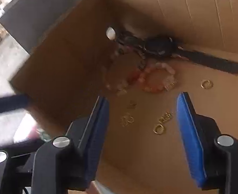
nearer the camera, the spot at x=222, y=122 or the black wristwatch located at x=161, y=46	The spot at x=222, y=122
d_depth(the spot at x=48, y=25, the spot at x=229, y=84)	1244mm
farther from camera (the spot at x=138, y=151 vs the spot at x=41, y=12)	The spot at x=41, y=12
